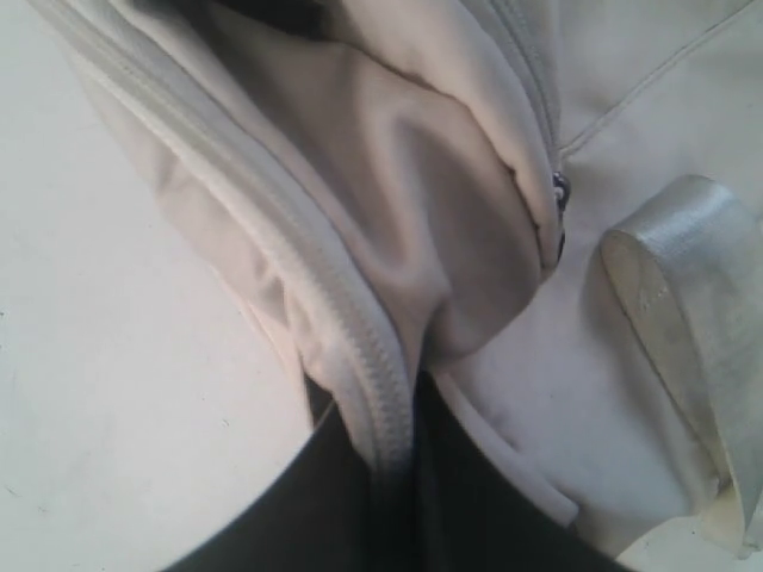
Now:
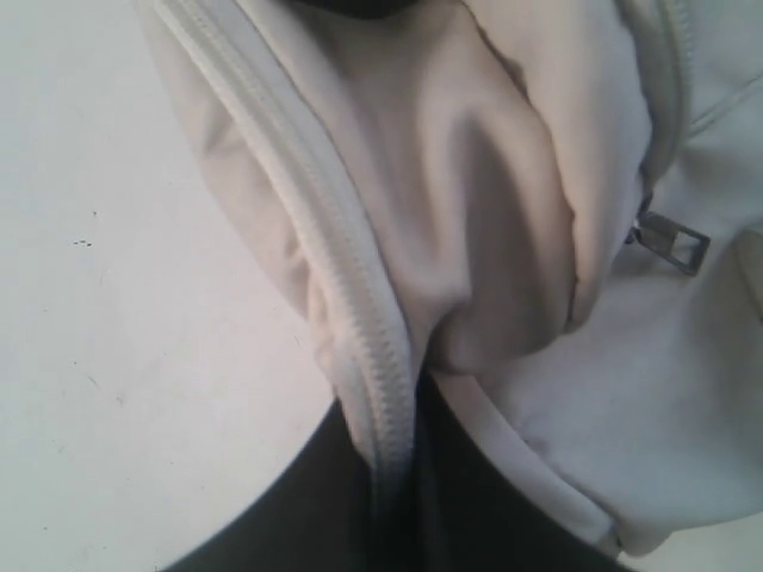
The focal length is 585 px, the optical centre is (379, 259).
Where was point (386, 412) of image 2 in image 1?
moved
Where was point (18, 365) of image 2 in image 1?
out of view
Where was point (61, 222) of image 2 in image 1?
out of view
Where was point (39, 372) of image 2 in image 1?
out of view
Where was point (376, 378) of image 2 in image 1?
moved
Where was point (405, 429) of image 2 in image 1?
on the gripper
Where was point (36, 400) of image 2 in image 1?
out of view
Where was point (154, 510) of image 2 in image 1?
out of view
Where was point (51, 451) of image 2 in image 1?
out of view
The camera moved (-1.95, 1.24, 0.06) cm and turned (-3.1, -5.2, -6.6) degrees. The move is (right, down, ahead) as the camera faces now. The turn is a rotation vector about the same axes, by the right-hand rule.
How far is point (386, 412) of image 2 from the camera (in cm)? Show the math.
Same point in image 1: it moved, so can't triangulate
Estimated depth ≈ 9.1 cm
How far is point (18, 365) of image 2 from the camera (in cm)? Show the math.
Same point in image 1: out of view, so can't triangulate
Estimated depth ≈ 28.5 cm
